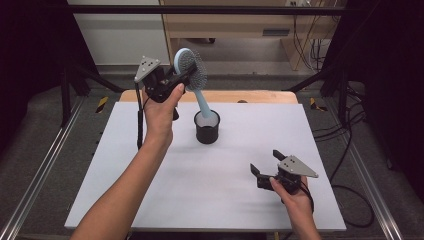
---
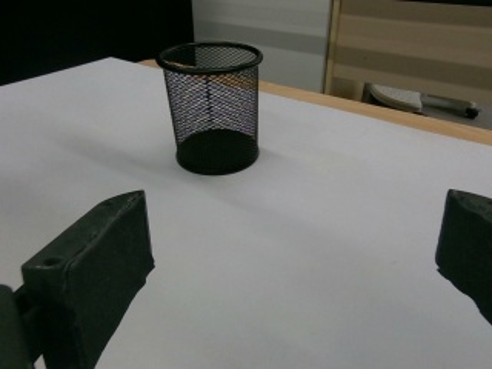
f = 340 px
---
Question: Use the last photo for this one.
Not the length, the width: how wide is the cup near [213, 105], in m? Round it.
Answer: 0.08

